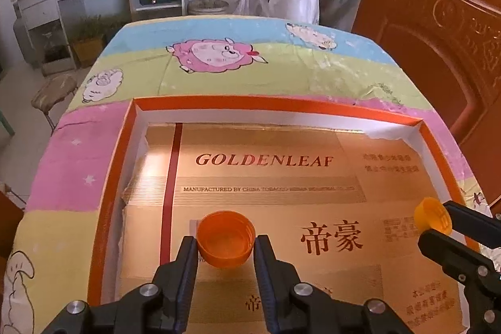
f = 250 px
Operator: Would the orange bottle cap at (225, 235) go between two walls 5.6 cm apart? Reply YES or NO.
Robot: YES
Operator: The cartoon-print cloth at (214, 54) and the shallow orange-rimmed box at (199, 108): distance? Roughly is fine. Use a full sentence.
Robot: As the crow flies, the cartoon-print cloth at (214, 54) to the shallow orange-rimmed box at (199, 108) is 15 cm.
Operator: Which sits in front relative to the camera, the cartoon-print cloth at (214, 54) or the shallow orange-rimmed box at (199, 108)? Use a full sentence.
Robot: Of the shallow orange-rimmed box at (199, 108) and the cartoon-print cloth at (214, 54), the one nearer the lens is the shallow orange-rimmed box.
